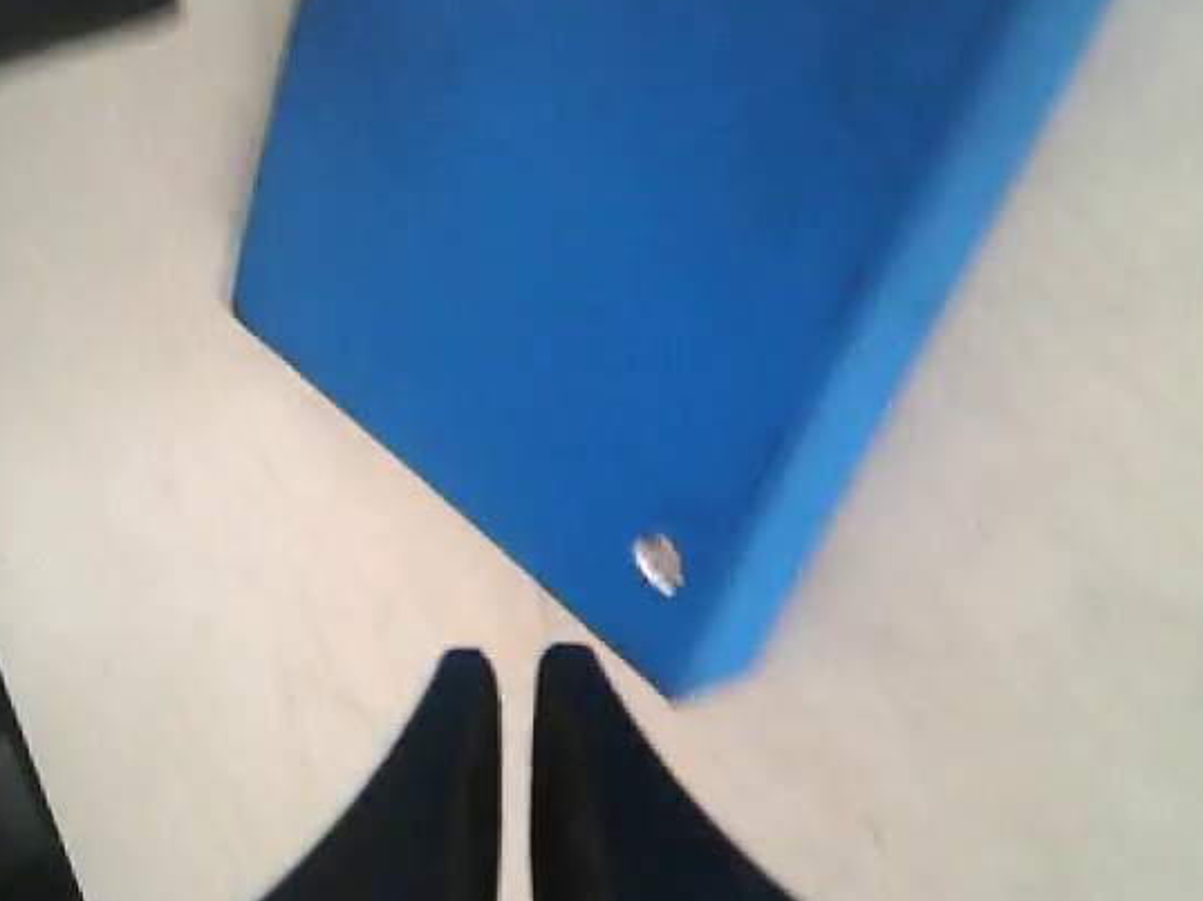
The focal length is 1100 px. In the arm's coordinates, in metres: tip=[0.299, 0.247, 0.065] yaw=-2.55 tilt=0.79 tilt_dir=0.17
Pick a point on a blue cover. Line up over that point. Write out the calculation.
Blue cover: at (621, 216)
Where the gripper would land: (801, 626)
Offset right in the image ≈ -0.023 m
Offset up in the image ≈ 0.062 m
Image right, in the arm's axes = (cos(yaw), sin(yaw)) = (cos(-2.55), sin(-2.55)) = (-0.830, -0.558)
Image up, in the arm's axes = (-sin(yaw), cos(yaw)) = (0.558, -0.830)
Move = offset right * image right + offset up * image up = -0.023 * (-0.830, -0.558) + 0.062 * (0.558, -0.830) = (0.054, -0.039) m
New position = tip + move = (0.299, 0.247) + (0.054, -0.039) = (0.353, 0.208) m
Distance to move = sqrt(0.054^2 + (-0.039)^2) = 0.067 m
Lined up to begin with (within 0.02 m)? 0.067 >= 0.02, so no
